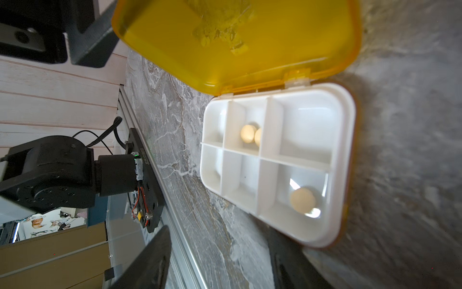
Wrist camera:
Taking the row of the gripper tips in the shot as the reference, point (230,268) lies below it.
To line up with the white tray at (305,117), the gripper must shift right.
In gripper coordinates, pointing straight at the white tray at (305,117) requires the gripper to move up.
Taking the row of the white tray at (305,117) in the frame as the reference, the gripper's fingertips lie below it.
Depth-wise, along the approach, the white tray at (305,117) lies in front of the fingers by 1.4cm.
